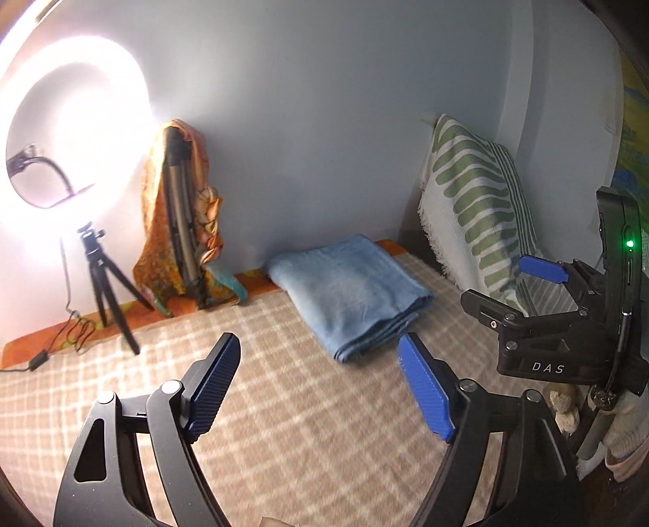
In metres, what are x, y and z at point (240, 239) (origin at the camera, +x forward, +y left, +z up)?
(0.446, 0.150, 0.055)

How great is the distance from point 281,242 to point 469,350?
16.93 inches

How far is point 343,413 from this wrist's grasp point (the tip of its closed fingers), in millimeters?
228

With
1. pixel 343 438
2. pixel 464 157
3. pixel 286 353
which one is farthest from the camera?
pixel 464 157

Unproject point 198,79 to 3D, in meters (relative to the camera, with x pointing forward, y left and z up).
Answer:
(0.230, 0.165, 0.256)

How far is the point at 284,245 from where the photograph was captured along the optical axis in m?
0.51

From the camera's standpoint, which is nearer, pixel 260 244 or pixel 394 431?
pixel 394 431

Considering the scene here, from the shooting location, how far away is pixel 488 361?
370 mm

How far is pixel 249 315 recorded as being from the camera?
40.2 cm

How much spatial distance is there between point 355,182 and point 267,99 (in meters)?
0.27

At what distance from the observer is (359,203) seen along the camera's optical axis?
1.825ft

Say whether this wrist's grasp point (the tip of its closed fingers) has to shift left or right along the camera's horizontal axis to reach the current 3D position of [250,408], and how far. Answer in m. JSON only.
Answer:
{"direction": "left", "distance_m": 0.092}

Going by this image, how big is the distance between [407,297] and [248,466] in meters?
0.37

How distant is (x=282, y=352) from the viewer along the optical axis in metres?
0.36

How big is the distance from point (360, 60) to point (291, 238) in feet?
1.28

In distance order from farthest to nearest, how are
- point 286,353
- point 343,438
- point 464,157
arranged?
1. point 464,157
2. point 286,353
3. point 343,438

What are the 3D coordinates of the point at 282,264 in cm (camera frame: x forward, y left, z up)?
(47.2, 7.2, 1.0)

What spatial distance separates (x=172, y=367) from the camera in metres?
0.29

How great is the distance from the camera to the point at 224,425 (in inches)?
10.15

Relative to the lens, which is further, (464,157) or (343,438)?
(464,157)

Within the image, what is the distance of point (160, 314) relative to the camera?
1.176 ft

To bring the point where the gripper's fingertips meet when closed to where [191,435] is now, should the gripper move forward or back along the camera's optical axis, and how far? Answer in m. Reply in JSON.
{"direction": "back", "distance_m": 0.074}

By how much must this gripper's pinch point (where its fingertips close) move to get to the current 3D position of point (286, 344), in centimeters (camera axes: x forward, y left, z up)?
(24.5, 5.2, -8.3)

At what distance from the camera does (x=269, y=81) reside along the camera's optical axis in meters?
0.28

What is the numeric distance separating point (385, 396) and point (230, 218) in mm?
382

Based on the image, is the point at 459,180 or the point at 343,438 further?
the point at 459,180

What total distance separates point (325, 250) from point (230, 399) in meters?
0.34
